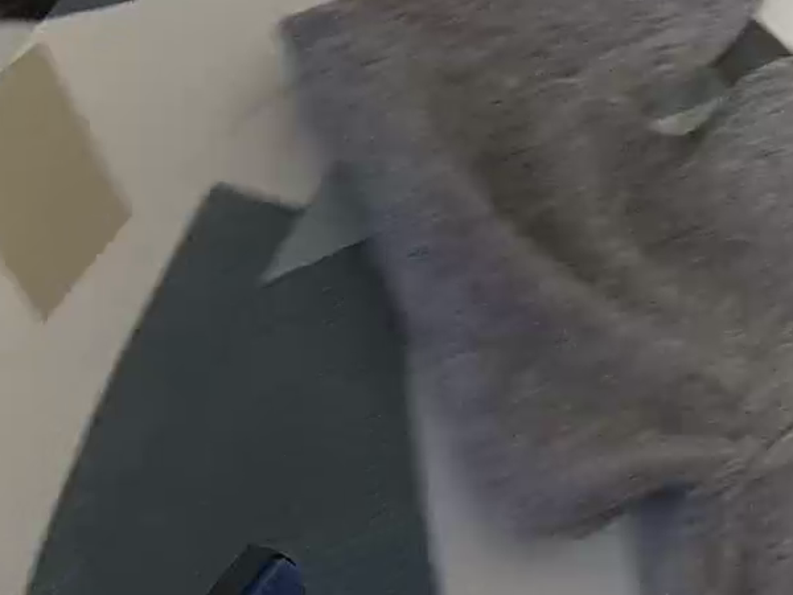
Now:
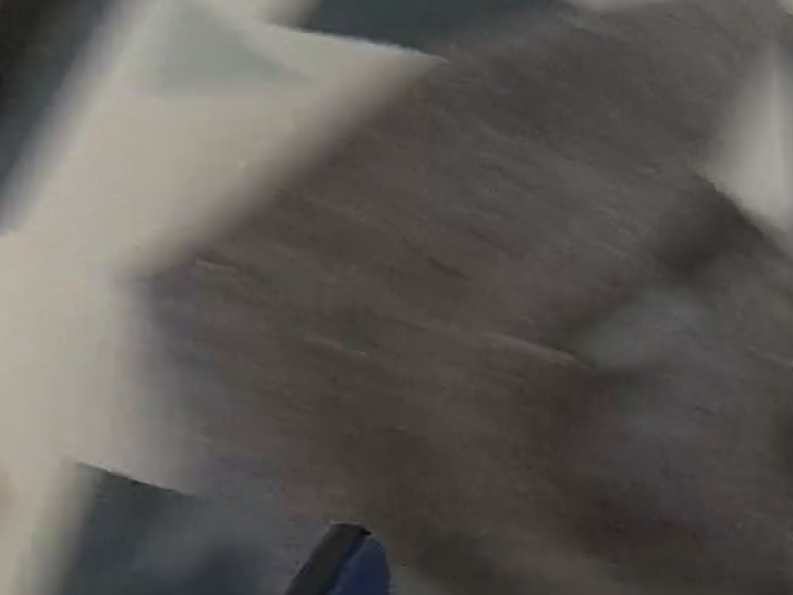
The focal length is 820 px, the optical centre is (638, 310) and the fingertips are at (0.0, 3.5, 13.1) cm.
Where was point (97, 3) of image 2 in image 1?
out of view
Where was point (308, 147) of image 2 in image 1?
out of view
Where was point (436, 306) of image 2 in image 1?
[539, 77]
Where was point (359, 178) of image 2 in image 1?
out of view
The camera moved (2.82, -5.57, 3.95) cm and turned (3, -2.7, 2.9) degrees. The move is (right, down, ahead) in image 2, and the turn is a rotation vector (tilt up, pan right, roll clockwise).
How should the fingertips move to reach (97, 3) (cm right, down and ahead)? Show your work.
In image 1: out of view, so can't triangulate
Estimated depth ~ 23.5 cm
Right of the camera ~ -19.7 cm
Down from the camera ~ -11.2 cm
From the fingertips = (right, down, depth) - fingertips = (-19.7, -11.2, 23.5) - (0.0, 3.5, 13.1) = (-19.7, -14.7, 10.4) cm
If I closed now, would that point be between the fingertips? no
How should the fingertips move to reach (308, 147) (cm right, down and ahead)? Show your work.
In image 1: out of view, so can't triangulate
Estimated depth ~ 22.6 cm
Right of the camera ~ -9.8 cm
Down from the camera ~ -4.8 cm
From the fingertips = (right, down, depth) - fingertips = (-9.8, -4.8, 22.6) - (0.0, 3.5, 13.1) = (-9.8, -8.3, 9.5) cm
If I closed now, would that point be between the fingertips? no
